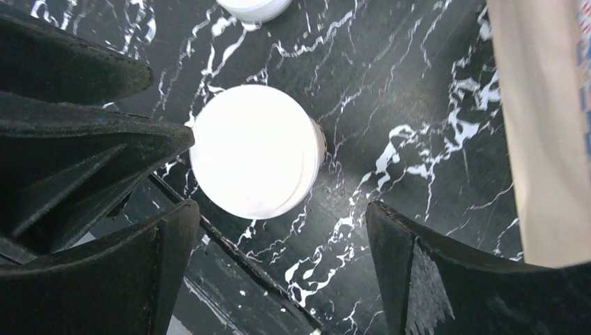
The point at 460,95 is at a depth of 26.1cm.
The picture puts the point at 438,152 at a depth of 27.1cm.
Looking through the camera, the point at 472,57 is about 25.4cm away.
